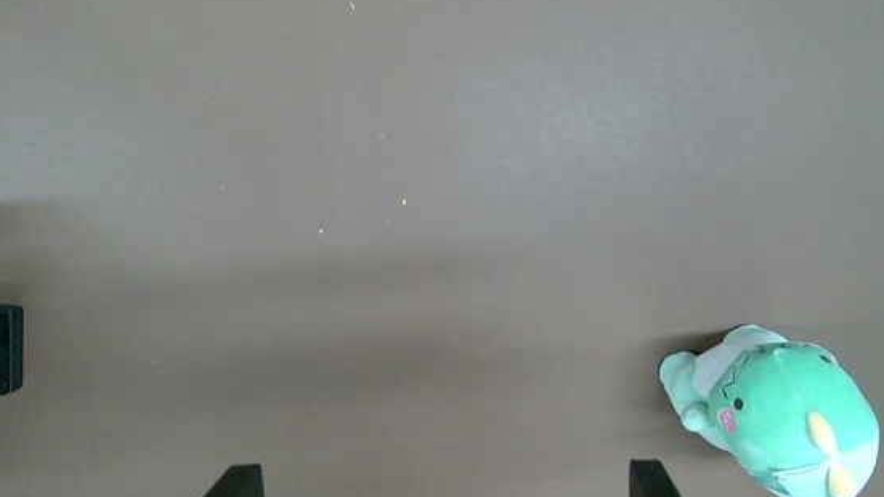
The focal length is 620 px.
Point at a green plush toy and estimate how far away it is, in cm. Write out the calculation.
Location: (770, 398)
Endpoints: (707, 351), (870, 475)
Span in pixels = sqrt((870 - 707)**2 + (475 - 351)**2) = 205 px
Actual span ~ 14.6 cm
Depth = focal length * actual span / span in pixels = 620 * 14.6 / 205 = 44.2 cm
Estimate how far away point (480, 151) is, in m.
0.559
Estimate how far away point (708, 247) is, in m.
0.566
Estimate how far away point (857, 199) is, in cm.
55.8
